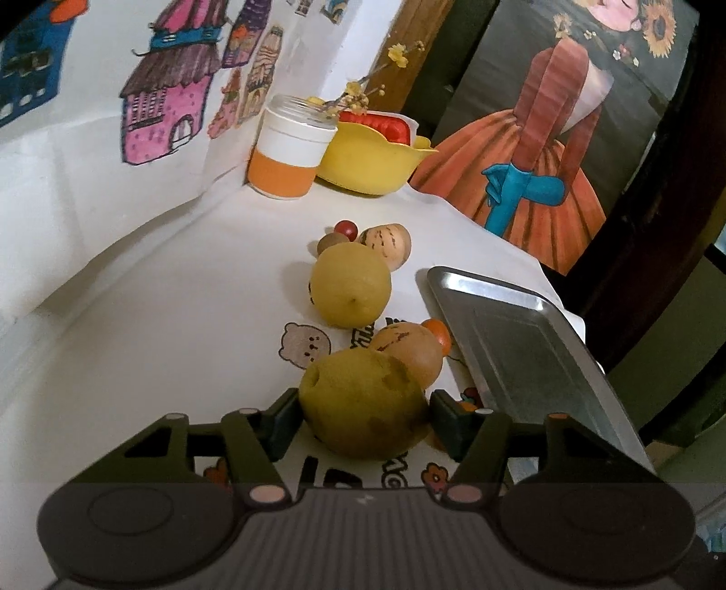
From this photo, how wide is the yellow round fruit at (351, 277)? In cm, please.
Roughly 5.2 centimetres
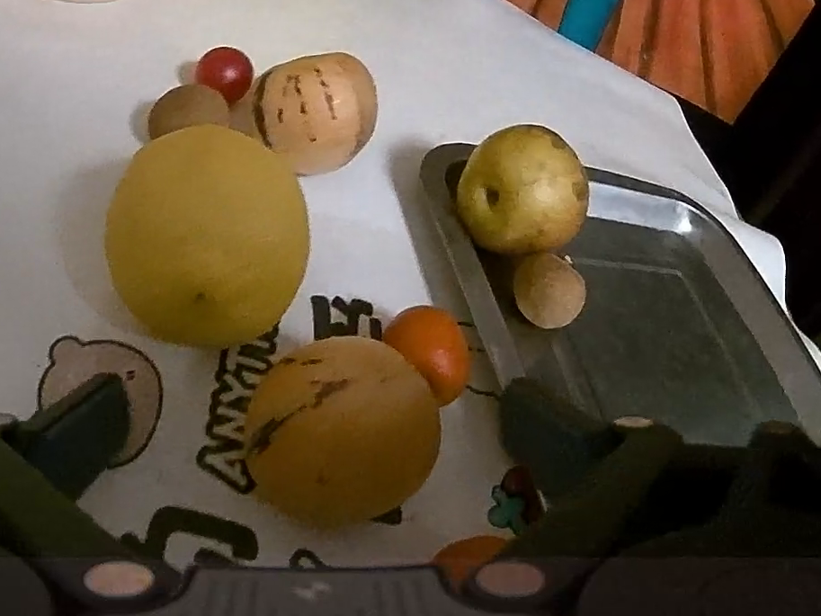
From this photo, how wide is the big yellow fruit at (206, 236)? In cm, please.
Roughly 5.0 centimetres
